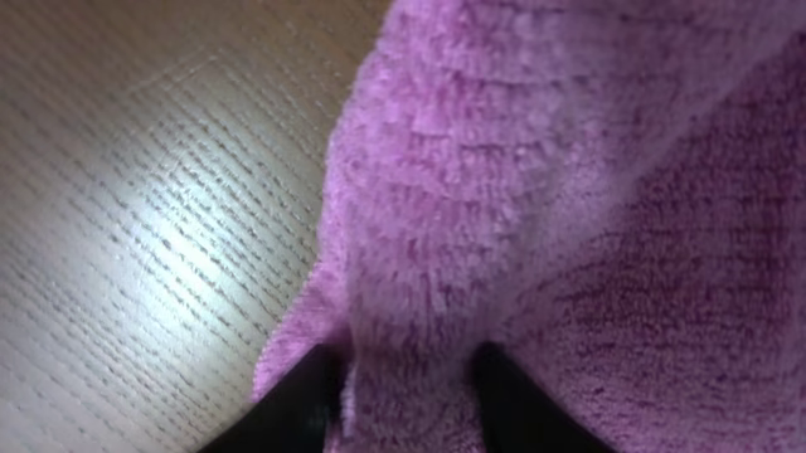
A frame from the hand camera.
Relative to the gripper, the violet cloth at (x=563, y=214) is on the right.
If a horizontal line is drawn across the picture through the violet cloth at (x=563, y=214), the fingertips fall below it.
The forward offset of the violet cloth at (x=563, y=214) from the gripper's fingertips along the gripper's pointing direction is 1.6 cm.
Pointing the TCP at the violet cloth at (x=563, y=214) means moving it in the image up.
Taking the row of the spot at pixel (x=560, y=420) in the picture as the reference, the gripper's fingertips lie above it.
